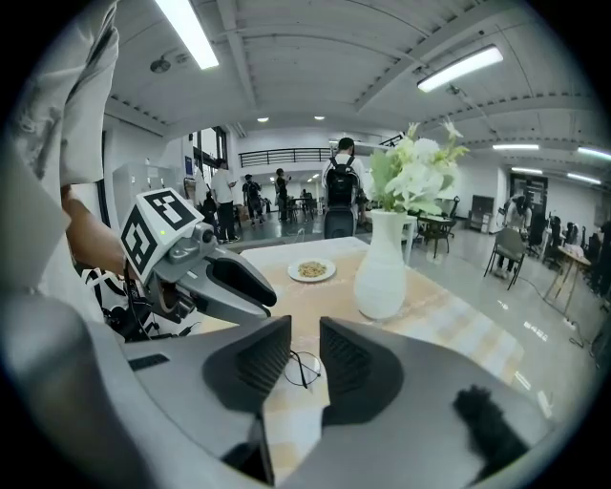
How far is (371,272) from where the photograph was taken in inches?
8.92

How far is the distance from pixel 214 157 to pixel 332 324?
612.9 centimetres

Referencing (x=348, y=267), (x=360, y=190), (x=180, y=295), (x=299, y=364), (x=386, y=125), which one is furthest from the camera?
(x=386, y=125)

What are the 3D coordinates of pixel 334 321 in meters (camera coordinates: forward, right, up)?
(0.097, 0.019, -0.056)

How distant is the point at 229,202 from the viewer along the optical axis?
2.69m

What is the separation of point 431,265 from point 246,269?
2.76 metres

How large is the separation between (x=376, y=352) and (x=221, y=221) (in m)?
3.30

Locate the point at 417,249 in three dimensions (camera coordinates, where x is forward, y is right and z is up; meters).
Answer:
(2.566, 2.271, -0.106)

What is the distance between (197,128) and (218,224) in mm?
2055

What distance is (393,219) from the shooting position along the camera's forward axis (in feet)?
0.63

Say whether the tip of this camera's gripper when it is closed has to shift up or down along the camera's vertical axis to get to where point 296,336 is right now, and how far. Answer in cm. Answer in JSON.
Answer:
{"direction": "down", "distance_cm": 11.1}

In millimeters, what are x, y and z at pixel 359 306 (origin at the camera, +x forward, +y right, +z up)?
(260, 100, -120)

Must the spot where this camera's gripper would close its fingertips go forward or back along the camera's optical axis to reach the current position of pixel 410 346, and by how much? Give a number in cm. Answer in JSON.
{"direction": "back", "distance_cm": 5.2}

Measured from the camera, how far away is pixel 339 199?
1403 mm

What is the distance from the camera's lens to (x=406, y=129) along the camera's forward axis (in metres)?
2.46

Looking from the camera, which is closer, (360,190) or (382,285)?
(382,285)

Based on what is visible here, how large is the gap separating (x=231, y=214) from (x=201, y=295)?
3154 mm

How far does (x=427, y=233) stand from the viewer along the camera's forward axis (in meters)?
2.54

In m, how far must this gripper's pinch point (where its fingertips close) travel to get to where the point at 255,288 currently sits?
0.10

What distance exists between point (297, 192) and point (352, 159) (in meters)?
3.74

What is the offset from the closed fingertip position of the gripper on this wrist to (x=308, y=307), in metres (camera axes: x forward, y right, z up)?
(0.196, 0.008, -0.085)

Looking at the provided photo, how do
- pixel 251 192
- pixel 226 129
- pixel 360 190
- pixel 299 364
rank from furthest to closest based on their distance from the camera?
pixel 226 129, pixel 251 192, pixel 360 190, pixel 299 364

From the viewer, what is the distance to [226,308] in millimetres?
127

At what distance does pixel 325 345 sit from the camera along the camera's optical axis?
98 millimetres

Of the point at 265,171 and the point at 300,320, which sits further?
the point at 265,171

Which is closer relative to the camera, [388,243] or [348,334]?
[348,334]

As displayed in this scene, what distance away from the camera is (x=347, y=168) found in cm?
125.8
